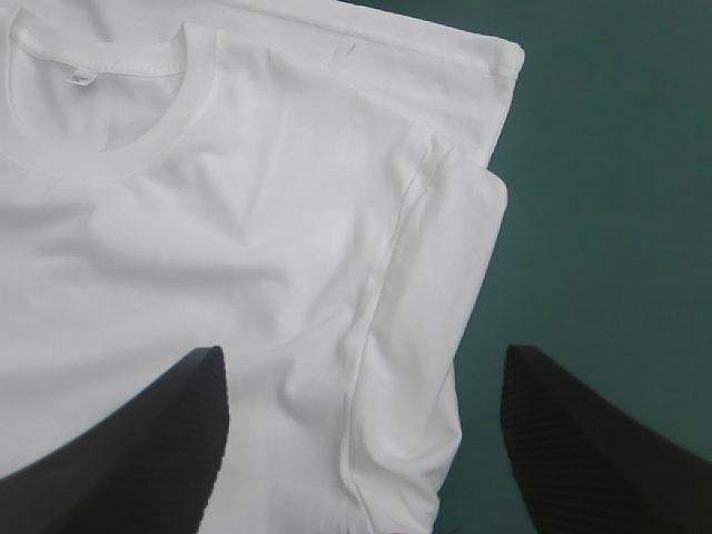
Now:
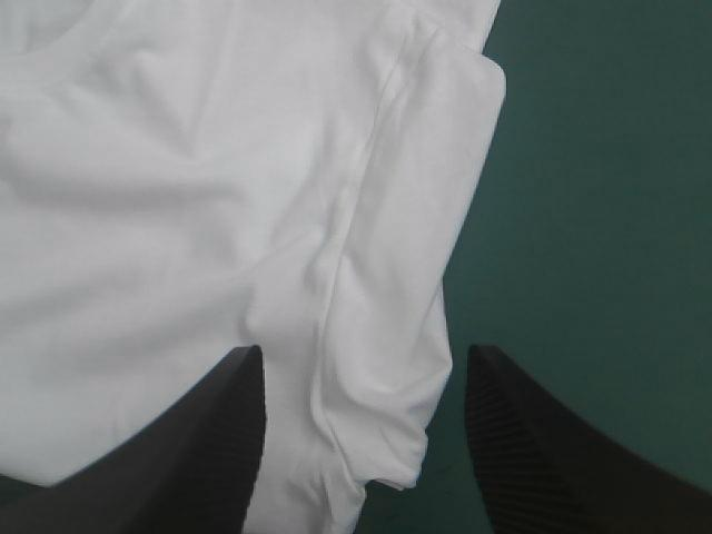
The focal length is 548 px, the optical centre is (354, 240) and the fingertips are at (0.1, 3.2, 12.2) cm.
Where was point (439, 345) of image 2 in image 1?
[451, 417]
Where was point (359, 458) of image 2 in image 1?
[381, 516]
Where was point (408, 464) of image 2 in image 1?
[422, 523]
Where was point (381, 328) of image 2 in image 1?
[401, 400]
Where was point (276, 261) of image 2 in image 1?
[311, 337]
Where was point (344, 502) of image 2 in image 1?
out of view
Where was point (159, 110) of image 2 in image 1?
[217, 203]
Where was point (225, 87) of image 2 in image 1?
[273, 185]
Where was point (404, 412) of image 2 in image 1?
[420, 476]
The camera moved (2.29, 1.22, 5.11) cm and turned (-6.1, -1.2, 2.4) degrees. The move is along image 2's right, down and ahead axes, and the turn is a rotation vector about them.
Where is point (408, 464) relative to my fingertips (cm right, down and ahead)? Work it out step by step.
Match in image 1: (422, 523)
Lens distortion: small
With the camera's turn undone = (422, 523) rotated by (6.1, 1.2, -2.4) degrees = (440, 450)
Disparity in x = 440 − 408 = 32 px
Pixels from centre = 440 − 354 = 86 px
Depth = (focal length × move right − pixels from centre × move ahead) / disparity = (548 × 2.29 − 86 × 5.11) / 32 = (1254.92 − 439.46) / 32 = 815.46 / 32 = 25.5 cm
Right of the camera = (x − centre x) × depth / focal length = (408 − 354) × 25.5 / 548 = 2.5 cm
Down from the camera = (y − centre y) × depth / focal length = (464 − 240) × 25.5 / 548 = 10.4 cm
From the fingertips = (right, down, depth) − fingertips = (2.5, 10.4, 25.5) − (0.1, 3.2, 12.2) = (2.4, 7.2, 13.3) cm
Between the fingers? no
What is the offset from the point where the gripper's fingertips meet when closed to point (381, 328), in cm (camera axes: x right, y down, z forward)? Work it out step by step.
Match in image 1: (401, 400)
Lens distortion: small
With the camera's turn undone = (401, 400) rotated by (6.1, 1.2, -2.4) degrees = (417, 336)
Disparity in x = 417 − 381 = 36 px
Pixels from centre = 417 − 354 = 63 px
Depth = (focal length × move right − pixels from centre × move ahead) / disparity = (548 × 2.29 − 63 × 5.11) / 36 = (1254.92 − 321.93) / 36 = 932.99 / 36 = 25.9 cm
Right of the camera = (x − centre x) × depth / focal length = (381 − 354) × 25.9 / 548 = 1.3 cm
Down from the camera = (y − centre y) × depth / focal length = (328 − 240) × 25.9 / 548 = 4.2 cm
From the fingertips = (right, down, depth) − fingertips = (1.3, 4.2, 25.9) − (0.1, 3.2, 12.2) = (1.2, 1.0, 13.7) cm
Between the fingers? no
